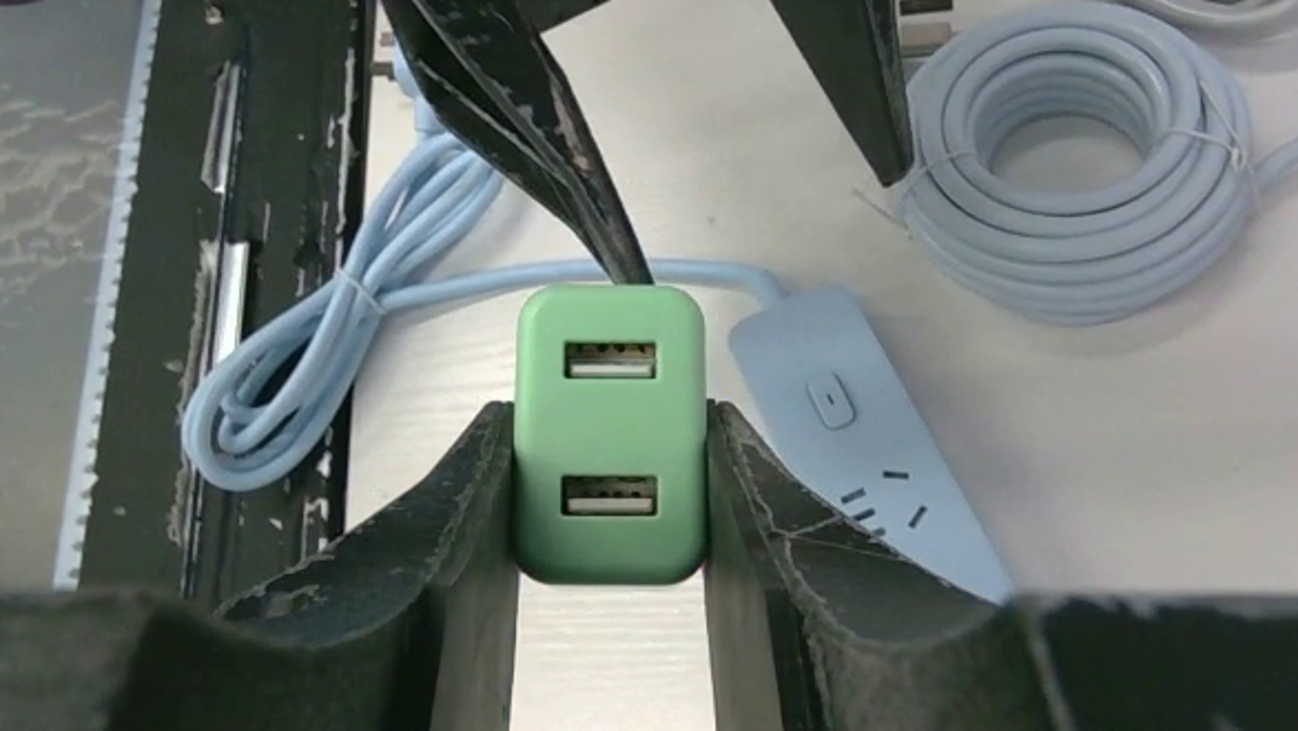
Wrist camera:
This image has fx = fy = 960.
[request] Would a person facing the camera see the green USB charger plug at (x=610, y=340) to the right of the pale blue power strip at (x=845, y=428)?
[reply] yes
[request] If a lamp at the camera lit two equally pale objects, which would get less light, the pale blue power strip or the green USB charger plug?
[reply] the pale blue power strip
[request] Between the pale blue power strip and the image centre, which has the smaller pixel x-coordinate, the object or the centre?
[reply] the centre
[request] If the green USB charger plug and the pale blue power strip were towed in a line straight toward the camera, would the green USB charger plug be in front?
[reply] yes
